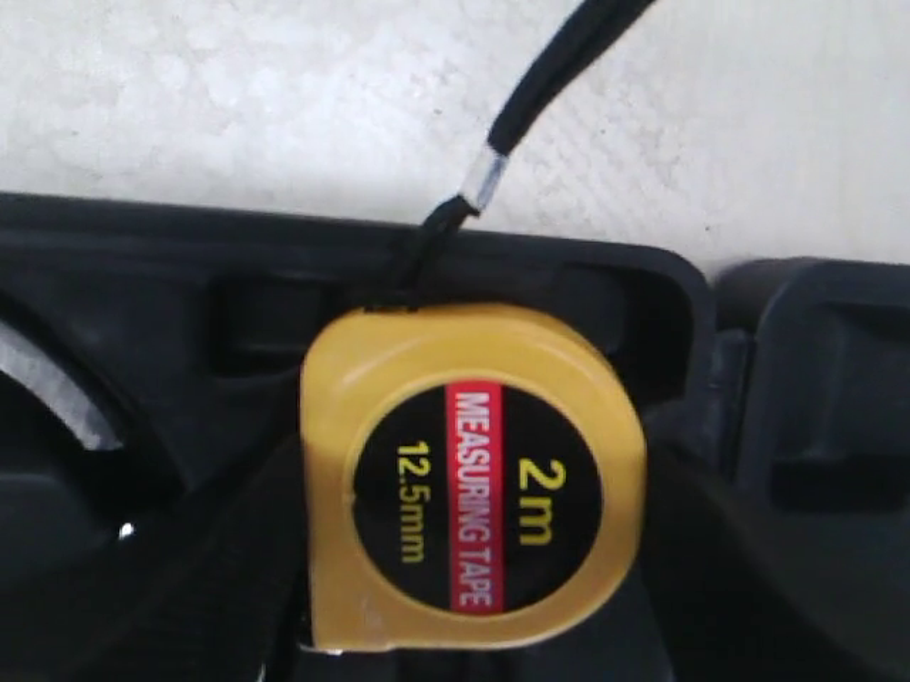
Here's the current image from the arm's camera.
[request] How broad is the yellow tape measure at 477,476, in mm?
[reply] About 55 millimetres.
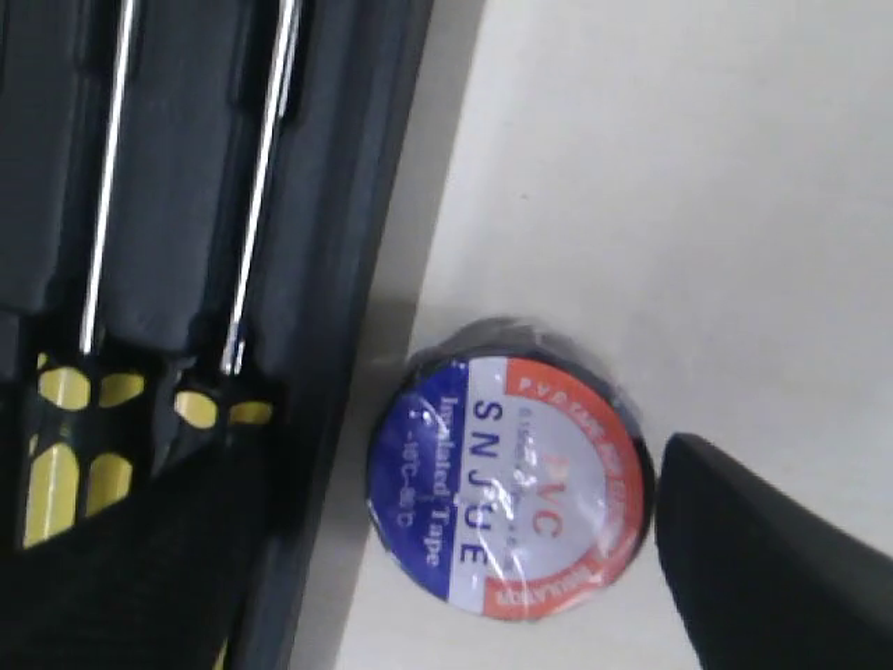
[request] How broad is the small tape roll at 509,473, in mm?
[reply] About 47 millimetres.
